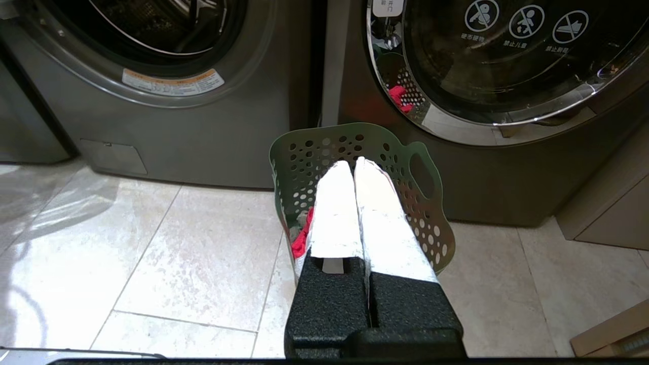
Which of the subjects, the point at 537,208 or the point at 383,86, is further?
the point at 537,208

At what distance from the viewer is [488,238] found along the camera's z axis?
2.980ft

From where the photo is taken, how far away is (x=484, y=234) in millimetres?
912

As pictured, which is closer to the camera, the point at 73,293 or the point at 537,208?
the point at 73,293

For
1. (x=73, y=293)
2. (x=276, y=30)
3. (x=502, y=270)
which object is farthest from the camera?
(x=502, y=270)

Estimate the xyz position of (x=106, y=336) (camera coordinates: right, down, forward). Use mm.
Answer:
(-451, 322, 682)

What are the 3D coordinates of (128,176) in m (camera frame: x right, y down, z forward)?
(-0.564, -0.014, 0.952)

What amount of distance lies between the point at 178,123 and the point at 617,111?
3.058 ft

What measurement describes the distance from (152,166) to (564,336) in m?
1.096

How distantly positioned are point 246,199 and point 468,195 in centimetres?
59.8

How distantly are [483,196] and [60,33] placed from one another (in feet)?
3.374

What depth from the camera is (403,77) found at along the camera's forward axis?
63.2cm

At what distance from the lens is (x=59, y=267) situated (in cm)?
77.9

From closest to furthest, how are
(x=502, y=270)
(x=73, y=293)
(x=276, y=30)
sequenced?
(x=276, y=30) → (x=73, y=293) → (x=502, y=270)

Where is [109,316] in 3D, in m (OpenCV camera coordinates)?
(-0.461, 0.291, 0.709)

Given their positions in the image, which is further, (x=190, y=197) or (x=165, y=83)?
(x=190, y=197)

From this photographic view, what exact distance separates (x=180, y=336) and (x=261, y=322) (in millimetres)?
167

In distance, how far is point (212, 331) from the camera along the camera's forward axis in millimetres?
699

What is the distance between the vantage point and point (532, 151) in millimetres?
725

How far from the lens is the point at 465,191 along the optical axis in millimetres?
838

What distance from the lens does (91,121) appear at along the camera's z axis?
82.0 cm

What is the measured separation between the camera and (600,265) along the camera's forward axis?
87.3 centimetres

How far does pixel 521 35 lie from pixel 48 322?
107.3cm
